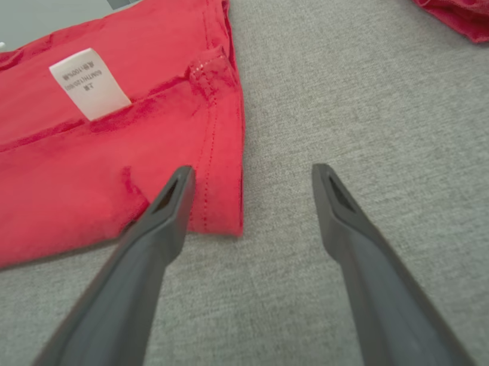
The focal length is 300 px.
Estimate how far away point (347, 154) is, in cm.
12.5
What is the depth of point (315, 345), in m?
0.092
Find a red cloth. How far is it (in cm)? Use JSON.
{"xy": [10, 183], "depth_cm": 16.5}
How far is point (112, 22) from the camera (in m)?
0.267
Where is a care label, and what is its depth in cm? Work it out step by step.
Location: (82, 74)
Endpoints: (69, 56), (108, 113)
Size in the image = sqrt((108 - 69)**2 + (113 - 56)**2) = 69 px
Physical size ~ 3.4 cm
Depth = focal length * physical size / size in the image = 300 * 3.4 / 69 = 14.8 cm
